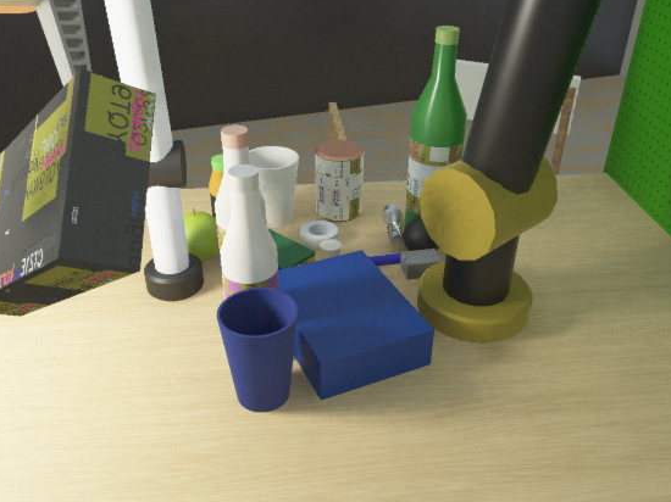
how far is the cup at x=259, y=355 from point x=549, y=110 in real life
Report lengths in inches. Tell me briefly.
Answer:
About 14.6 inches.
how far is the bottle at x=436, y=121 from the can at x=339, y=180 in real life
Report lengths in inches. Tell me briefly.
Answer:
About 7.0 inches.
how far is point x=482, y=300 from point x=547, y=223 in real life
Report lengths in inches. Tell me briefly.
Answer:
About 12.1 inches.
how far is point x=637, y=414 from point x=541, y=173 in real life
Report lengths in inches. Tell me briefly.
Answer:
About 11.0 inches.
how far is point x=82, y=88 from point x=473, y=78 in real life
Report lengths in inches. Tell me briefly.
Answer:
About 74.5 inches.
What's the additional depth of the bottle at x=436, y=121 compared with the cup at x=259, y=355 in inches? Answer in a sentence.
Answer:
My estimate is 9.8 inches.
